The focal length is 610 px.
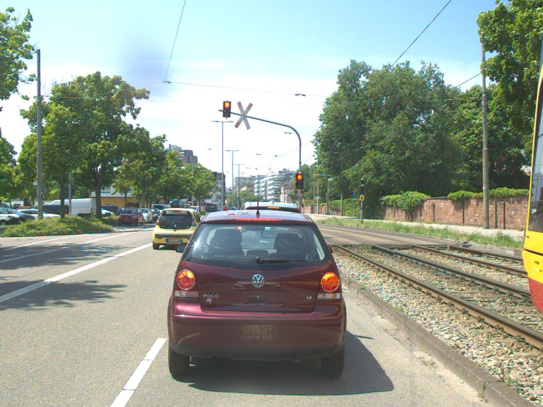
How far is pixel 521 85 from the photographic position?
276 inches

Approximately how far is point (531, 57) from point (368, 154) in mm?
61748

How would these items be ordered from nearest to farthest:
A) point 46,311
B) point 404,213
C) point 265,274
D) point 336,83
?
point 265,274, point 46,311, point 404,213, point 336,83

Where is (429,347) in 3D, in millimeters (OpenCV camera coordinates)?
(1773, 1545, 6910)

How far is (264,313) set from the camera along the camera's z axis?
5.07 metres

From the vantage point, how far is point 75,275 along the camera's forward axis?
13195 millimetres

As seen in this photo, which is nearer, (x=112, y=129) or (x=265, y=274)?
(x=265, y=274)

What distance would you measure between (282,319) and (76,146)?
3821 cm

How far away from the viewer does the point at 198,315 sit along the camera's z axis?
5160 millimetres

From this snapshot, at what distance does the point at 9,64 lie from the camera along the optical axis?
23020 millimetres

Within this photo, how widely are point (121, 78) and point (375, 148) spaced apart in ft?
104

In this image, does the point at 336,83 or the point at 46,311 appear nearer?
the point at 46,311

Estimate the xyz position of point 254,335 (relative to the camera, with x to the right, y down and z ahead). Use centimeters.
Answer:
(-14, 103, 500)

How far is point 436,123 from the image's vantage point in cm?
7022

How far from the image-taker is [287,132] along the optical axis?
37.2m

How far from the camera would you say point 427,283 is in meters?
13.1

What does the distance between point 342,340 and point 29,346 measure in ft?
11.6

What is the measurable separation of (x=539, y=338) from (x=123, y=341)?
15.8 ft

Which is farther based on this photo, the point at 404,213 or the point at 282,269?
the point at 404,213

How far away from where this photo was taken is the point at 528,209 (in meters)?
6.56

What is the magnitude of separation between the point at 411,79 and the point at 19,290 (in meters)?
66.5

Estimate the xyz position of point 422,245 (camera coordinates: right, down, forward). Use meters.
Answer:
(5.69, 1.53, 23.13)

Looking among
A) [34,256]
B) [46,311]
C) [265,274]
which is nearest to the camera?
[265,274]
